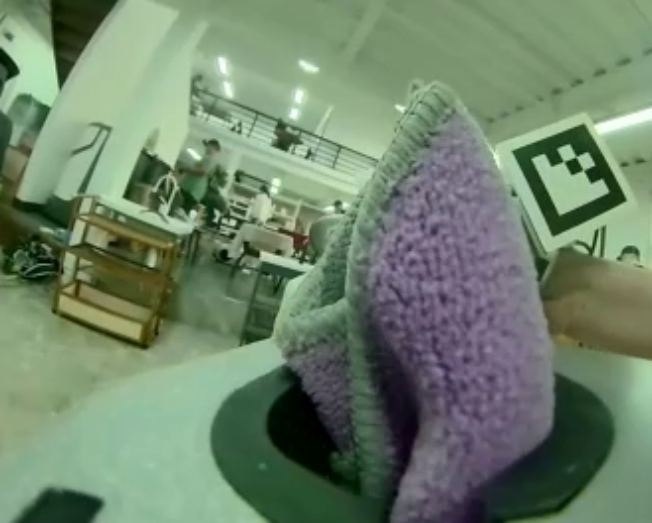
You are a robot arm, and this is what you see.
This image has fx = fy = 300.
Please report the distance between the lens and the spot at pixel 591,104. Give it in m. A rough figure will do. 1.82 meters.
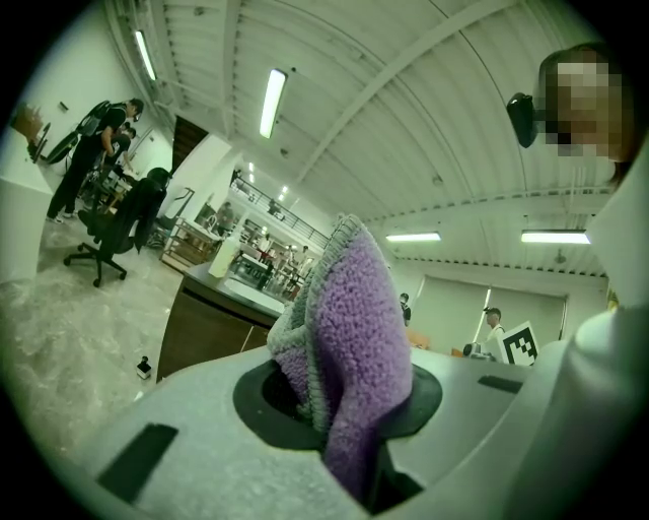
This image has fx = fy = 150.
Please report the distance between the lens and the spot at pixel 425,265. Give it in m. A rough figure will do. 4.11 meters.
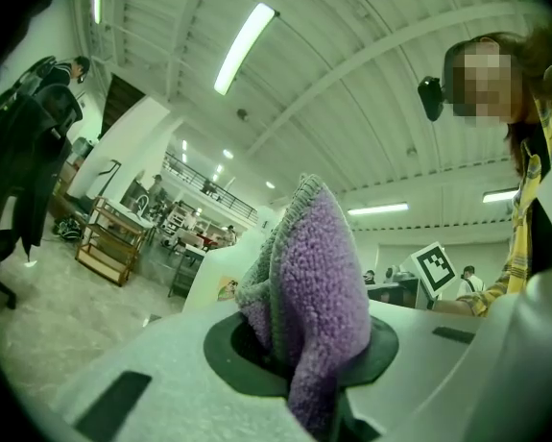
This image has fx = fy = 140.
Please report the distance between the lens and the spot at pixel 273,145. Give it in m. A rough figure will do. 2.57 meters.
